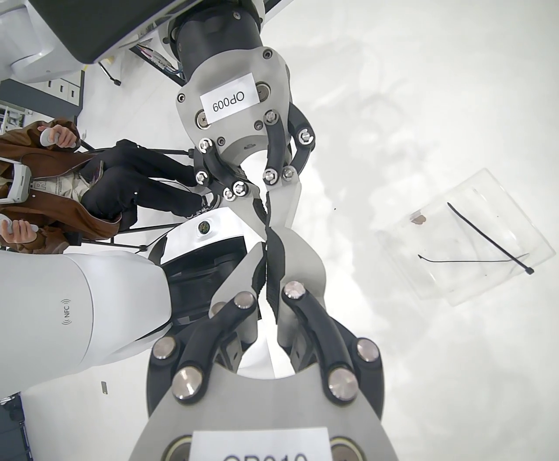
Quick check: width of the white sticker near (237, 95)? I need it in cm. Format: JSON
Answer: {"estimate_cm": 1.8}
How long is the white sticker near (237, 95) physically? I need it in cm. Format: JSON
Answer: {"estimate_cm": 3.4}
